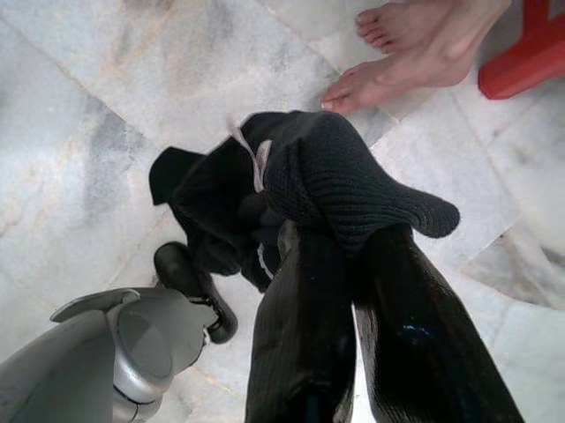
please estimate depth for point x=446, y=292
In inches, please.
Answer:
2.5 inches
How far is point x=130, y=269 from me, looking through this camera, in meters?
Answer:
0.646 meters
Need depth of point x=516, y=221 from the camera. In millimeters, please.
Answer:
729 millimeters
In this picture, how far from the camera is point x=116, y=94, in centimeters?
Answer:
64.4 centimeters
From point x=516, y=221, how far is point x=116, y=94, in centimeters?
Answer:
81.5 centimeters
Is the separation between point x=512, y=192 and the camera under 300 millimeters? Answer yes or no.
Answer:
no
